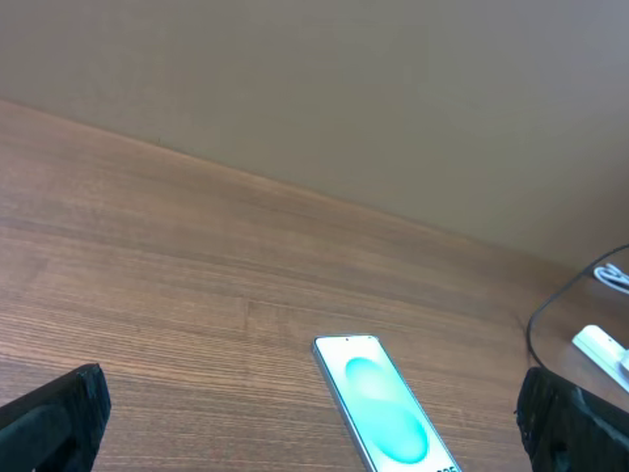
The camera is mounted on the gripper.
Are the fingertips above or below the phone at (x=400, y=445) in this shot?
The fingertips appear above the phone at (x=400, y=445) in the shot.
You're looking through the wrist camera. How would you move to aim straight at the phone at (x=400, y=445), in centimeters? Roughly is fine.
You'd go 6 centimeters to the right and 20 centimeters down.
